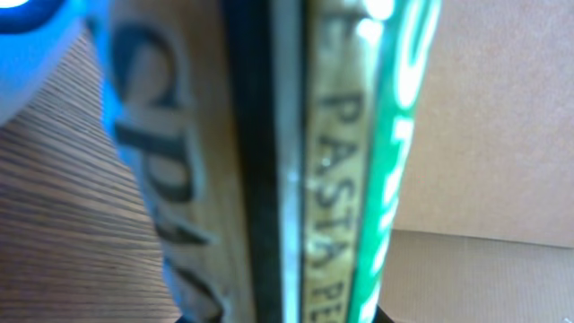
Of the surface at 512,279 and the surface at 116,245, which has the smaller depth?
A) the surface at 512,279
B) the surface at 116,245
=> B
Which is closer: the surface at 445,26, the surface at 508,286?
A) the surface at 508,286
B) the surface at 445,26
=> B
Along the viewing direction, how far away is the surface at 525,262?
A) 60.0cm
B) 28.5cm
=> A
